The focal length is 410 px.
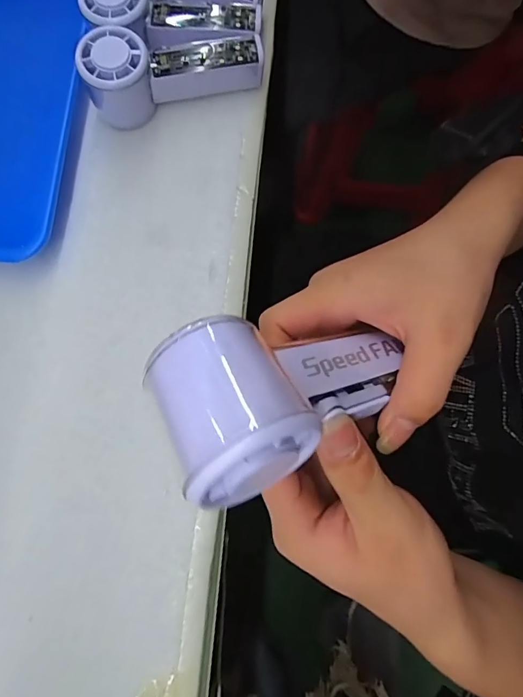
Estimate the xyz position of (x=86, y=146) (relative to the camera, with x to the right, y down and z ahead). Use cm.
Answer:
(-16.3, -19.0, 35.3)

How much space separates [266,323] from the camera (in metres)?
0.220

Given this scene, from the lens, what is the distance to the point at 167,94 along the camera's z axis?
13.59 inches

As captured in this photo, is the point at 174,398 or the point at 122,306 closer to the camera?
the point at 174,398

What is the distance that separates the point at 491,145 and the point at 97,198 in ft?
1.032

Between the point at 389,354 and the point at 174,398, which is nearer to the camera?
the point at 174,398

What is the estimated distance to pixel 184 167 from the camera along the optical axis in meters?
0.352

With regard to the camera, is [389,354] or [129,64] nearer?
[389,354]

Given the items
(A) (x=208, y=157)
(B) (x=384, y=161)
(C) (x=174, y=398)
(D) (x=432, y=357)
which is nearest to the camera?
(C) (x=174, y=398)

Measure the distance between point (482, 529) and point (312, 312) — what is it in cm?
28.6

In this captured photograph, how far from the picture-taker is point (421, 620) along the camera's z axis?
0.217 m

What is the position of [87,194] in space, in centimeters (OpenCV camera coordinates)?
(-16.0, -14.3, 35.2)

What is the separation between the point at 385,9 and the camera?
491mm

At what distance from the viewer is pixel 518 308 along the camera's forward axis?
301 mm

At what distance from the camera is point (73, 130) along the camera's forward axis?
0.345m

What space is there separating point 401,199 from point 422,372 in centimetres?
91.8

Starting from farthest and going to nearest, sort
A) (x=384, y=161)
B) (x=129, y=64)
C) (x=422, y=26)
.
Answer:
(x=384, y=161)
(x=422, y=26)
(x=129, y=64)

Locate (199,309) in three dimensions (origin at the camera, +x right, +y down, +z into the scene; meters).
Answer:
(-0.052, -0.036, 0.333)

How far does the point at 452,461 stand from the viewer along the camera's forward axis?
1.250ft

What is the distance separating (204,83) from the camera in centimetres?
34.3

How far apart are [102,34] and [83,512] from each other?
0.389 metres

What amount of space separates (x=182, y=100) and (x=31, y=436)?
323 mm

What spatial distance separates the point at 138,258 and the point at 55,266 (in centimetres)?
7.3
